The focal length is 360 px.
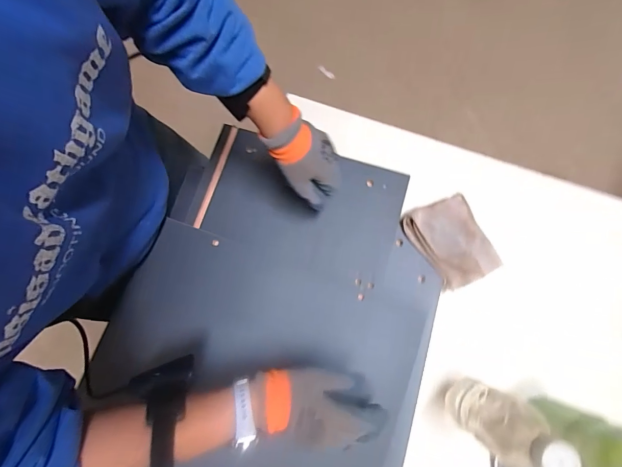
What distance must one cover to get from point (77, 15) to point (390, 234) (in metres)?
0.47

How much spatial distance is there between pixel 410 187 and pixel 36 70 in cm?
58.7

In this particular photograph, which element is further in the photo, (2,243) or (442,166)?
(442,166)

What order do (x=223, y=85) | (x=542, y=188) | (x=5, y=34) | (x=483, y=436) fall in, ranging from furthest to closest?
1. (x=542, y=188)
2. (x=483, y=436)
3. (x=223, y=85)
4. (x=5, y=34)

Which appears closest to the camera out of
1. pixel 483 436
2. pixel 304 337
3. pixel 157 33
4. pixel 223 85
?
pixel 157 33

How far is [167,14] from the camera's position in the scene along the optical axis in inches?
12.64

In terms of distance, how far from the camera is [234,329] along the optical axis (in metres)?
0.56

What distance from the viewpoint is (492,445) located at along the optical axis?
1.441 ft

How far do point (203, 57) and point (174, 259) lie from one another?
312mm

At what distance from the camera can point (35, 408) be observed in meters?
0.30

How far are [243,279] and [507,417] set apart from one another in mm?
405

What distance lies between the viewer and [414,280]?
0.56 meters

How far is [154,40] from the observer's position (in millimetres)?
341

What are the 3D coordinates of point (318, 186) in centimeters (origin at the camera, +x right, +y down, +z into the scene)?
(1.1, -6.6, 49.4)

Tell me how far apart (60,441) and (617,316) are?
772mm

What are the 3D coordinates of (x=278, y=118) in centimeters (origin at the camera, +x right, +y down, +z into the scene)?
(-4.0, -14.2, 43.9)

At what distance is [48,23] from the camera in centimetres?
22.0

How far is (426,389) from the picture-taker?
0.62 metres

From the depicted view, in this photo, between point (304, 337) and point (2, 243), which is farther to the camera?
point (304, 337)

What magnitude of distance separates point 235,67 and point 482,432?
520 mm

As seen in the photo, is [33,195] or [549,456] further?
[549,456]

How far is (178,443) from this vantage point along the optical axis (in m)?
0.36

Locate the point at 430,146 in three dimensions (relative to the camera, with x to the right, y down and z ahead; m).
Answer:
(0.222, -0.161, 0.656)
